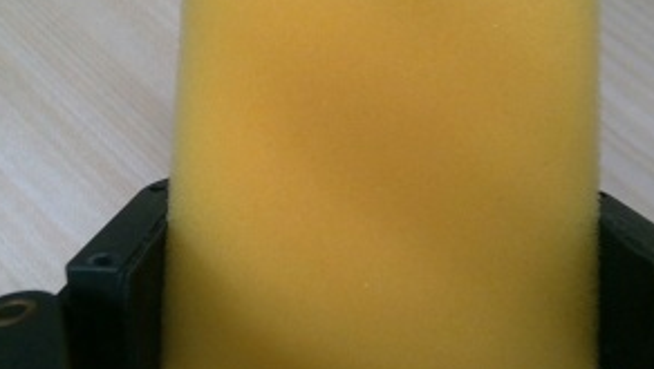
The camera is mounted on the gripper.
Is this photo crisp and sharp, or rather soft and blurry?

It is rather soft and slightly blurry, with little fine detail.

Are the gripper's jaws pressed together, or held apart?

They are held apart, with something between them.

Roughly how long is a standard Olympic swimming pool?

It is 50 metres long.

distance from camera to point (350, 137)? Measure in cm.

7.1 centimeters.

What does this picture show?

A yellow sponge-like block sits between the black jaws of a gripper, above a pale surface with a wood-like grain.

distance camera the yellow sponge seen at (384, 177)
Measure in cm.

That's 7.2 centimeters.

